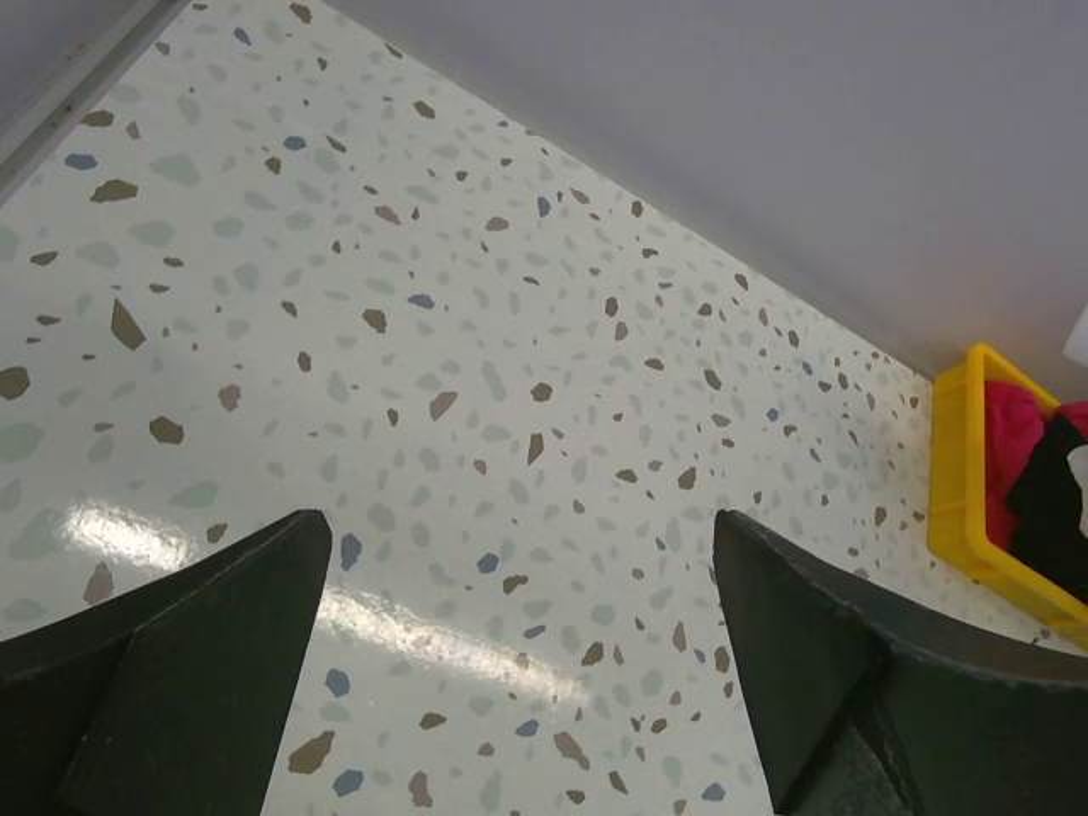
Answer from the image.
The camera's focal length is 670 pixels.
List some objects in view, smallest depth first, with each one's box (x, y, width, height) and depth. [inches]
1. yellow plastic bin: [928, 345, 160, 303]; 24.4 in
2. black cloth: [1005, 415, 83, 187]; 25.5 in
3. red cloth: [984, 381, 62, 170]; 26.3 in

